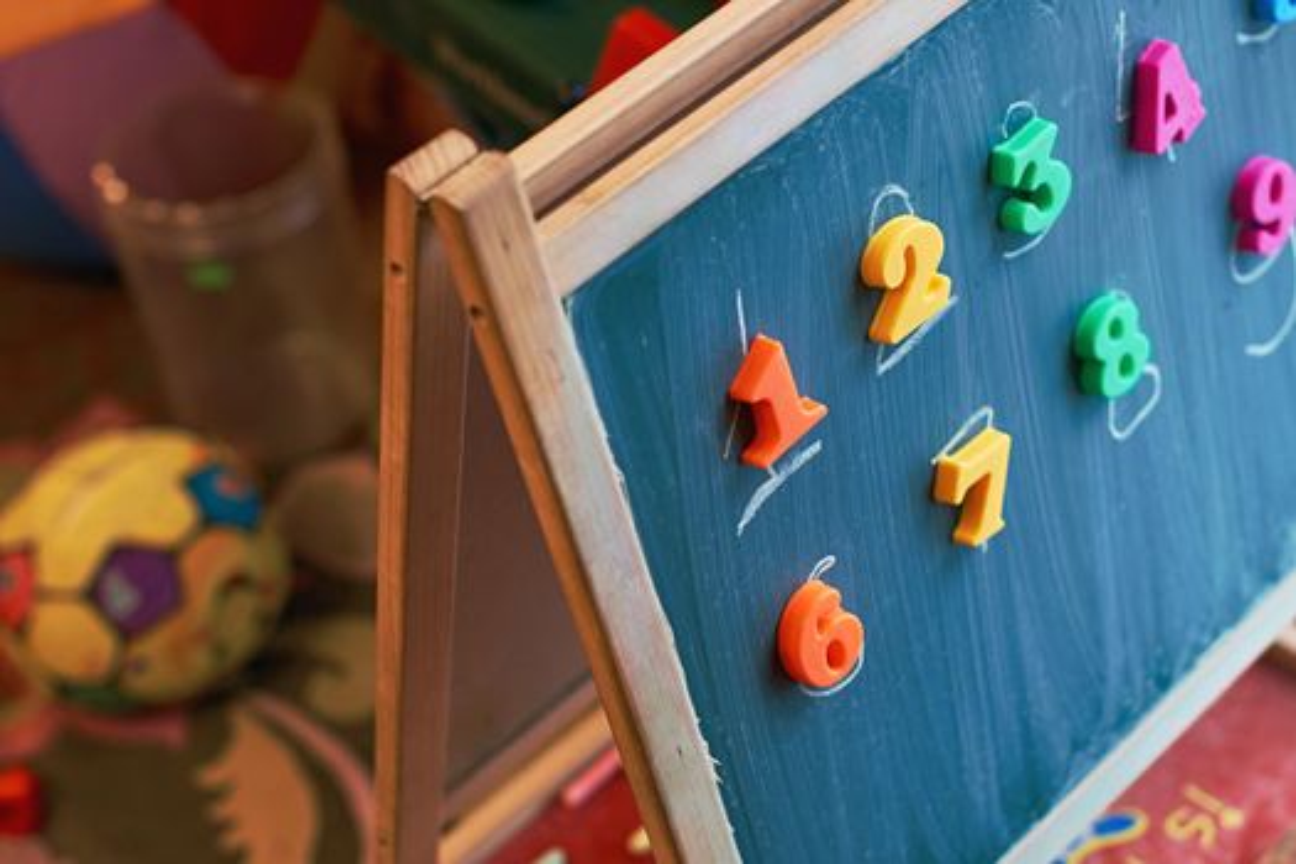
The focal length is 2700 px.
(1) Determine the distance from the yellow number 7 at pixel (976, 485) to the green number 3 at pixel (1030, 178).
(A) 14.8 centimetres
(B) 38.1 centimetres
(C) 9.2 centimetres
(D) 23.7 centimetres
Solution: (C)
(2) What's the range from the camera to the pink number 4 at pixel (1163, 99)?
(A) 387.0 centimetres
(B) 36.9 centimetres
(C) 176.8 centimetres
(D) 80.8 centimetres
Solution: (D)
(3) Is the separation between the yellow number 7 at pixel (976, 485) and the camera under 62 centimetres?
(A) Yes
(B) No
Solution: (B)
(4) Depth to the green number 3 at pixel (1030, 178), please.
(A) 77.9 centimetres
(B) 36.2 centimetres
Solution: (A)
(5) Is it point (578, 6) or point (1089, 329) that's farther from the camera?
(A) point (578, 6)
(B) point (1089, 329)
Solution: (A)
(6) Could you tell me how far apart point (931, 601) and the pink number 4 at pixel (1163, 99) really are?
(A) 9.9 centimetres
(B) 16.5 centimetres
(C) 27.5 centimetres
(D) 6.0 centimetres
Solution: (B)
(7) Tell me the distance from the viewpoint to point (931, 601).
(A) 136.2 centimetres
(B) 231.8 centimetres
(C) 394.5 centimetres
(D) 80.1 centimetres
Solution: (D)
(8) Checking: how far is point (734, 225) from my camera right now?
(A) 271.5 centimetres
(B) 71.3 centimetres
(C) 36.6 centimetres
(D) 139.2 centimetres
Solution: (B)
